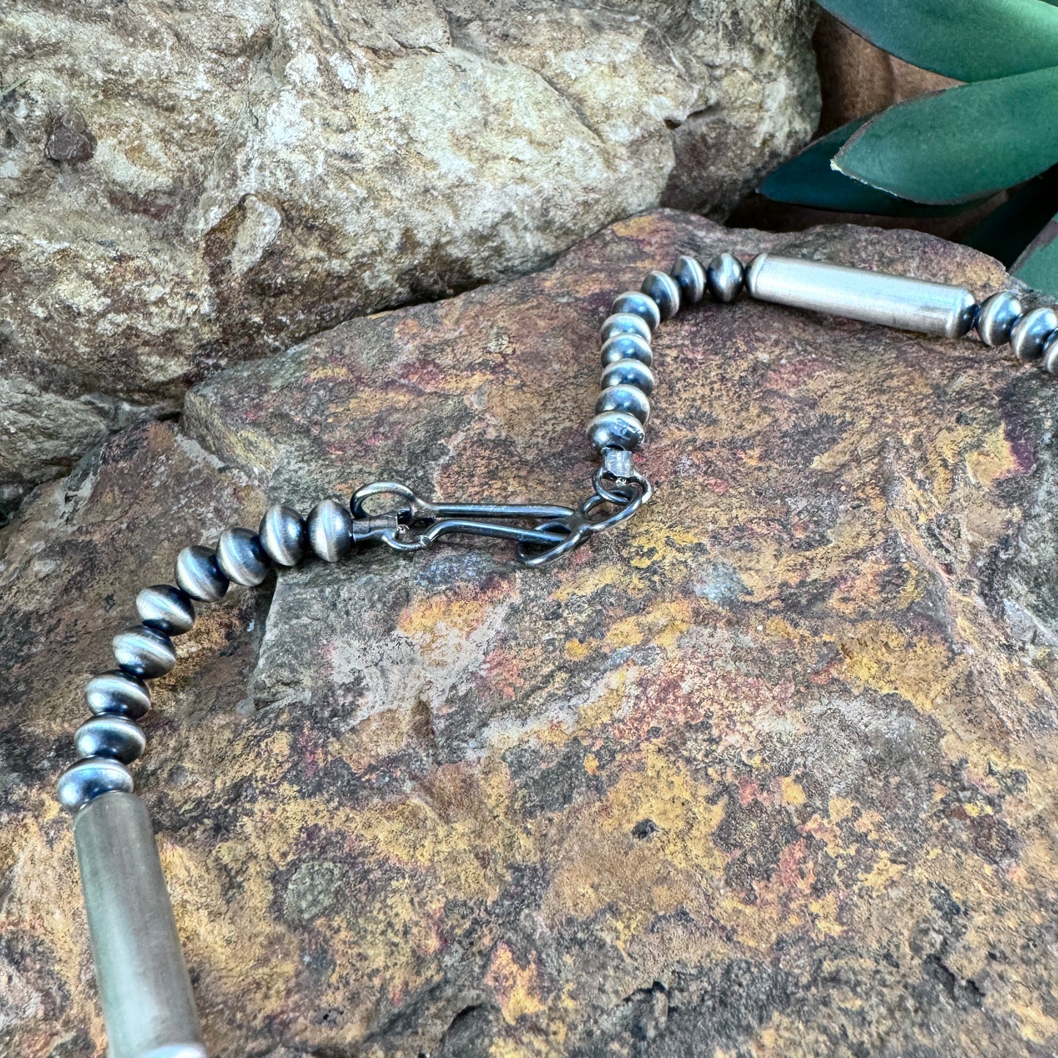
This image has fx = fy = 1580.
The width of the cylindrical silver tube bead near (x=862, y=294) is 0.5 cm.
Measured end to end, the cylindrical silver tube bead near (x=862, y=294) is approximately 2.5 cm.
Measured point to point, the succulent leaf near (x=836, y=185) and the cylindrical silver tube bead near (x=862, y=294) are 2.6 cm apart.
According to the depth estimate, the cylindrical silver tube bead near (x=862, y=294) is 16.8 cm from the camera.
